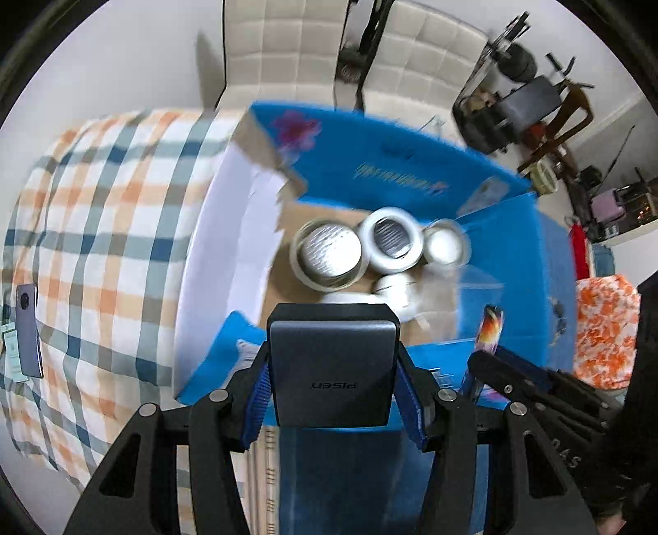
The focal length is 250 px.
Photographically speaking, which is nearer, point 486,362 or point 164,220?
point 486,362

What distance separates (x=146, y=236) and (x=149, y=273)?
0.155 feet

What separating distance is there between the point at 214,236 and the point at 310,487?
296mm

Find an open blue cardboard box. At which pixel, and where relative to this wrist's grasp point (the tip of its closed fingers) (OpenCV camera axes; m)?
(411,165), offset (0.085, -0.153, 0.103)

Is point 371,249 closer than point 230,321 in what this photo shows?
No

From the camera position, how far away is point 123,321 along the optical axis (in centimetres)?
22.1

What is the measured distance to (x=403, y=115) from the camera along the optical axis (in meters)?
0.745

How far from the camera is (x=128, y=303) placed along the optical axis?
0.744ft

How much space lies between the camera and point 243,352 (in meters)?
0.210

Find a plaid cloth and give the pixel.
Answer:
[95, 231]

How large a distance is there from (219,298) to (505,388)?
22.0cm

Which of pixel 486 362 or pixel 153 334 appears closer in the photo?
pixel 486 362

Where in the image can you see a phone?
(29,329)

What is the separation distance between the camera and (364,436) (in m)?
0.248

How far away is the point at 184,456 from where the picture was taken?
20.3cm

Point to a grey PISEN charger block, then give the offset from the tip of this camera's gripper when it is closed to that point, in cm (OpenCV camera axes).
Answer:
(334, 366), offset (0.2, 0.2, -3.2)

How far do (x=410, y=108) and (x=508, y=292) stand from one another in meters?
0.851

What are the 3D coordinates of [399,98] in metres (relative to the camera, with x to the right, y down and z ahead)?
(0.269, -0.699, 0.766)

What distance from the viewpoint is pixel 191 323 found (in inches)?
6.24

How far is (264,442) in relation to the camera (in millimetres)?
230

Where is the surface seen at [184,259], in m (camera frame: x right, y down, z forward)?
(-0.168, -0.022, 0.252)
